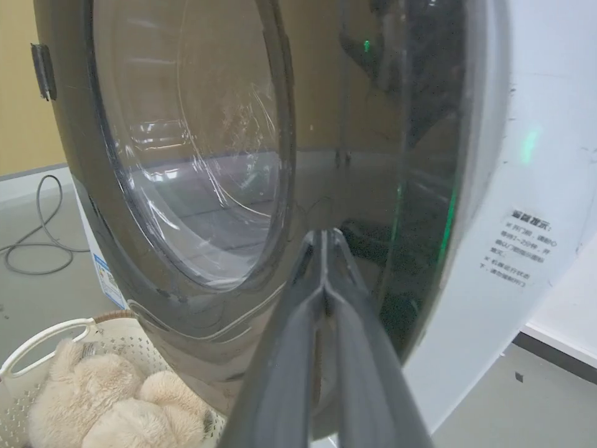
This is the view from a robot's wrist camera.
### Estimate how far from the lens the spot at (545, 285) is.
A. 0.181 m
B. 0.379 m
A

### how far the spot at (5, 144) from the spot at (547, 219)
A. 0.597 m
B. 1.209 m
C. 2.445 m
B

### What's the depth of the spot at (5, 144) in this frame?
A. 0.473 m
B. 0.260 m
C. 0.862 m
C

### Where along the depth axis is the spot at (535, 250), counting from the camera?
A. 0.090 m
B. 0.178 m
B

### Tell me how far into the scene the spot at (56, 292) sits, measured from the camera.
A. 0.368 m
B. 0.678 m
B

